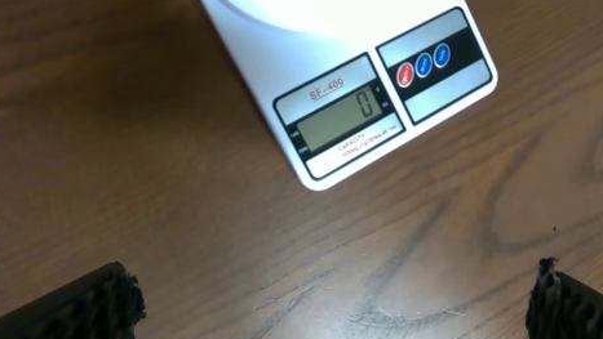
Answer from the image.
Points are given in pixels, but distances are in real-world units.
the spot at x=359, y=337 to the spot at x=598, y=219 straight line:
194mm.
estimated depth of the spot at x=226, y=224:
262mm.
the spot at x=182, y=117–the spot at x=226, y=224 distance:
71mm.
